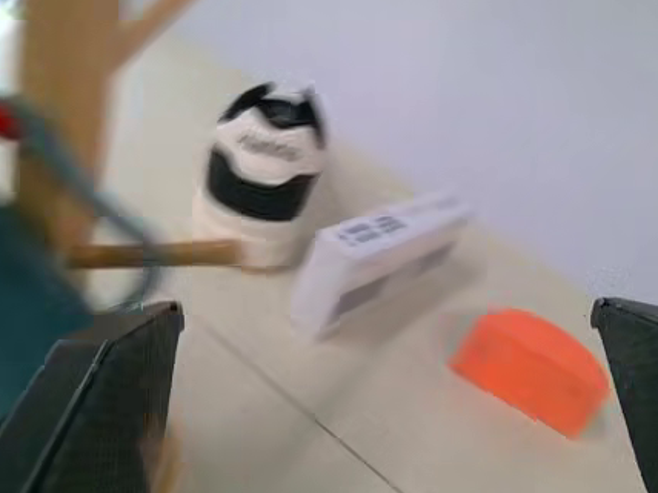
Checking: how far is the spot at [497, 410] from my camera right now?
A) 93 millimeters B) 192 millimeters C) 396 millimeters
C
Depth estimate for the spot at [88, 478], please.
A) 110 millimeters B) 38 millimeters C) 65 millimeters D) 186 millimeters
C
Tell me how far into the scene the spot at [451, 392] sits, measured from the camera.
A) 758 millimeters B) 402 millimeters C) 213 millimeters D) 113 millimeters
B
